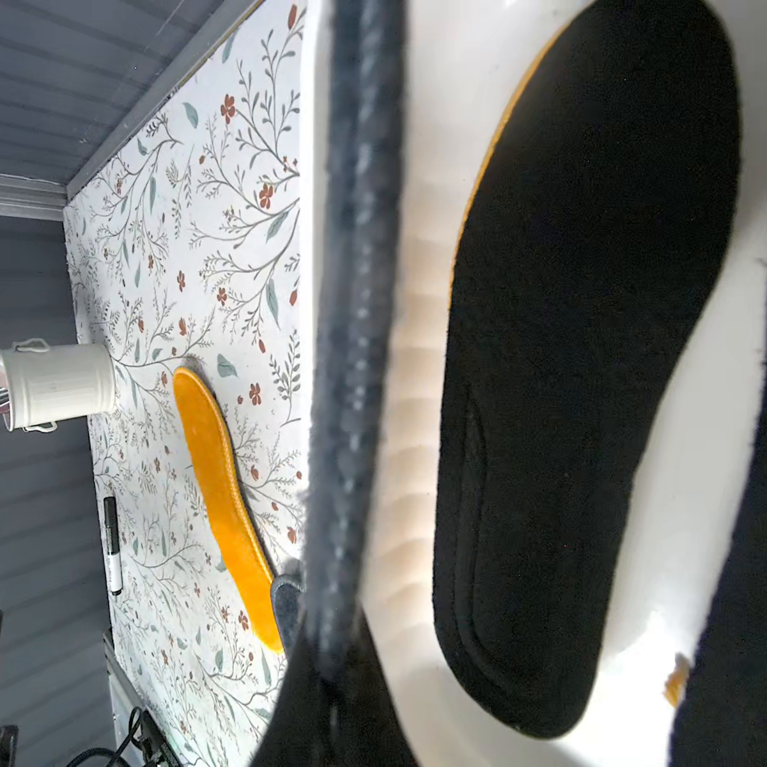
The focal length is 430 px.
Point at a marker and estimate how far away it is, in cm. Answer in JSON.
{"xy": [108, 502], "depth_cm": 63.1}
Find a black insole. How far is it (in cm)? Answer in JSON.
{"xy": [594, 241], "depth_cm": 13.0}
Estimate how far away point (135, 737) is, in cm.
64.0
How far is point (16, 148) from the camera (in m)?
0.560
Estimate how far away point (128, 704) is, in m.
0.717
